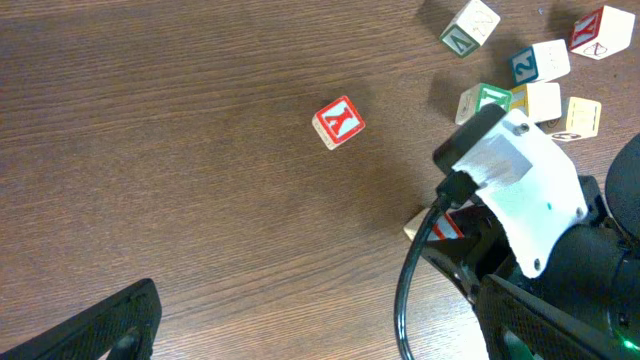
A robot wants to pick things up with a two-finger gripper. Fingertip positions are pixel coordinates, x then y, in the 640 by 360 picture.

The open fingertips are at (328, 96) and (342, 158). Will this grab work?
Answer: Yes

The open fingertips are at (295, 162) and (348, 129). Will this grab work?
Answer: No

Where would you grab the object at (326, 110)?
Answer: [[309, 143], [361, 110]]

